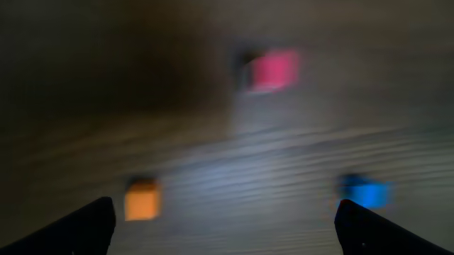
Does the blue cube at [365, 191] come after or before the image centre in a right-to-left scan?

before

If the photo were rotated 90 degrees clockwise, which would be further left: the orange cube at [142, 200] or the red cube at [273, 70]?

the orange cube

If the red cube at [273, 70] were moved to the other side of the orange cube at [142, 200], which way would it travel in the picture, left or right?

left

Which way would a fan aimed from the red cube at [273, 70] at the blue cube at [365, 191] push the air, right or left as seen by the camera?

right

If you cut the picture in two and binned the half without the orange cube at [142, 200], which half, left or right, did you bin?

right

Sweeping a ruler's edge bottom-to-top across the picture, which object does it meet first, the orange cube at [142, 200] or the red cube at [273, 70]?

the orange cube

